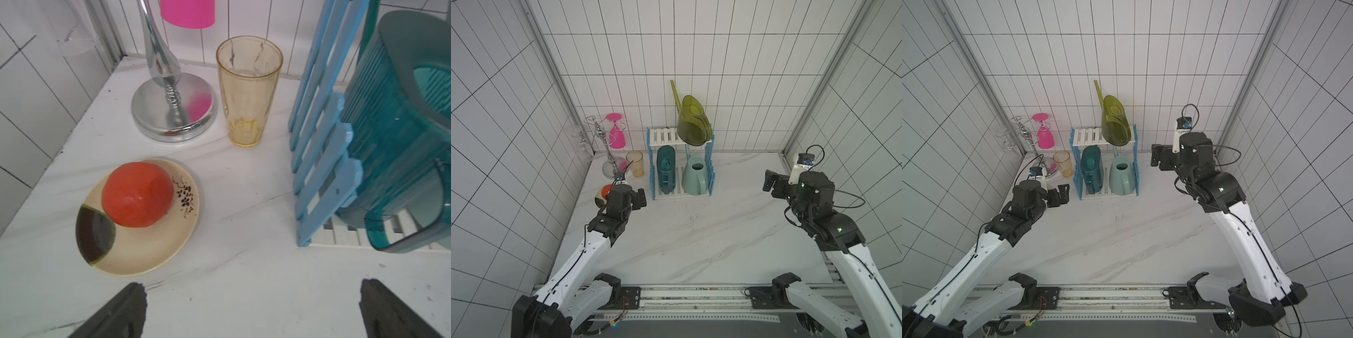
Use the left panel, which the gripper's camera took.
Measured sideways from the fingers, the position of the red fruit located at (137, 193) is 118 mm left.
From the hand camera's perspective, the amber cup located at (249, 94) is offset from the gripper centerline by 34 mm up.
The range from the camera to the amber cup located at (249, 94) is 273 mm.
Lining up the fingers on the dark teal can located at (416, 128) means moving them 126 mm right and 35 mm up.
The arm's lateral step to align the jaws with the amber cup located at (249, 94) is 8 mm right.
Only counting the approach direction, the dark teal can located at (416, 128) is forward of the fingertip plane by 93 mm.
